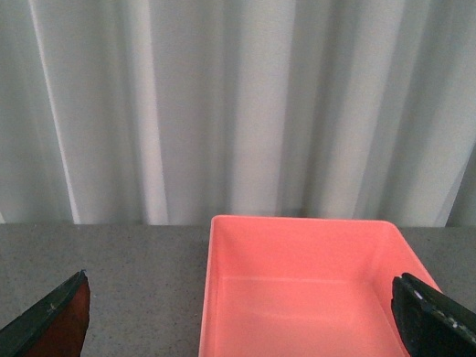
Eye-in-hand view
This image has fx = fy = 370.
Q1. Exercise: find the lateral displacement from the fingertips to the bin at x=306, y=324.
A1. From here, 12.3 centimetres right.

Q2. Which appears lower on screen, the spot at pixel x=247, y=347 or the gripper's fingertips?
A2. The spot at pixel x=247, y=347 is lower in the shot.

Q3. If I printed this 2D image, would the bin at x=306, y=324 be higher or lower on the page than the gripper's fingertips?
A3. In the 2D image, the bin at x=306, y=324 appears lower than the gripper's fingertips.

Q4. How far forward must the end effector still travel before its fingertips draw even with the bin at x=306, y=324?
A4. About 25.2 centimetres along the axis.

